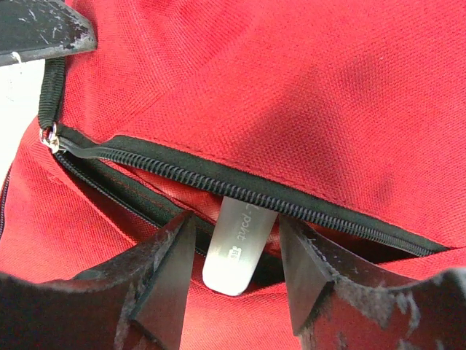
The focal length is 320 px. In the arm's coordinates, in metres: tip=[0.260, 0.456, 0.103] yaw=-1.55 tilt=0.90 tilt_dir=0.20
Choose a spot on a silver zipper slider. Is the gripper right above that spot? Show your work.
Silver zipper slider: at (49, 138)
Spot straight below the gripper: (236, 217)
Error right in the image ≈ -0.082 m
Error up in the image ≈ 0.037 m
Image right, in the arm's axes = (cos(yaw), sin(yaw)) = (cos(-1.55), sin(-1.55)) = (0.021, -1.000)
Image up, in the arm's axes = (-sin(yaw), cos(yaw)) = (1.000, 0.021)
Move = error right × image right + error up × image up = -0.082 × (0.021, -1.000) + 0.037 × (1.000, 0.021) = (0.035, 0.083) m
Goal = tip + move = (0.260, 0.456) + (0.035, 0.083) = (0.295, 0.539) m
Length of the move = √(0.035² + 0.083²) = 0.090 m
Lined up (within 0.02 m)? 0.090 ≥ 0.02, so no
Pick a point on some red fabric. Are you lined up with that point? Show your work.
Red fabric: at (367, 101)
Spot straight below the gripper: (236, 217)
Error right in the image ≈ 0.054 m
Error up in the image ≈ 0.044 m
Image right, in the arm's axes = (cos(yaw), sin(yaw)) = (cos(-1.55), sin(-1.55)) = (0.021, -1.000)
Image up, in the arm's axes = (-sin(yaw), cos(yaw)) = (1.000, 0.021)
Move = error right × image right + error up × image up = 0.054 × (0.021, -1.000) + 0.044 × (1.000, 0.021) = (0.045, -0.053) m
Goal = tip + move = (0.260, 0.456) + (0.045, -0.053) = (0.305, 0.403) m
Length of the move = √(0.045² + (-0.053)²) = 0.070 m
Lined up (within 0.02 m)? 0.070 ≥ 0.02, so no
